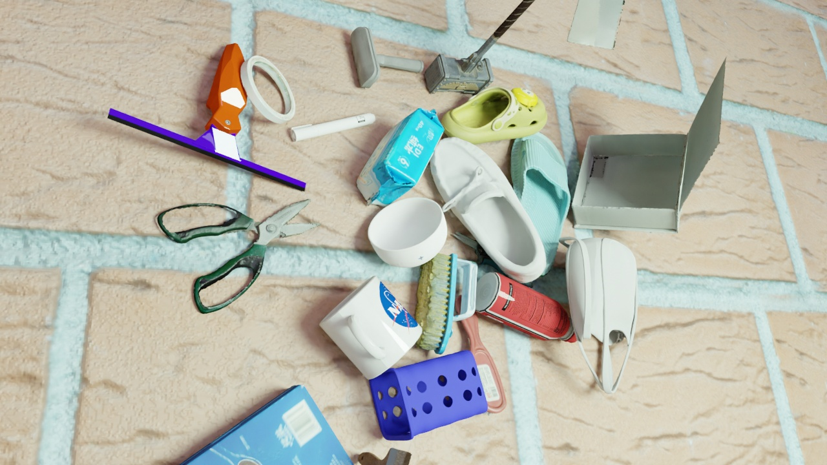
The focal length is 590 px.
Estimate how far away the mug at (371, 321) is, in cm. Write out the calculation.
Opposite edges: (345, 298), (399, 360)
Physical size ~ 9.9 cm
Size in the image = sqrt((399 - 345)**2 + (360 - 298)**2) = 82 px
Distance from the camera = focal length * physical size / size in the image = 590 * 9.9 / 82 = 71.2 cm
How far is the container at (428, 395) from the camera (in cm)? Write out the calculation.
Opposite edges: (375, 411), (482, 382)
Physical size ~ 13.8 cm
Size in the image = sqrt((482 - 375)**2 + (411 - 382)**2) = 111 px
Distance from the camera = focal length * physical size / size in the image = 590 * 13.8 / 111 = 73.4 cm
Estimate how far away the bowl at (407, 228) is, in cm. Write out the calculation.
Opposite edges: (367, 232), (447, 232)
Physical size ~ 10.8 cm
Size in the image = 447 - 367 = 80 px
Distance from the camera = focal length * physical size / size in the image = 590 * 10.8 / 80 = 79.7 cm
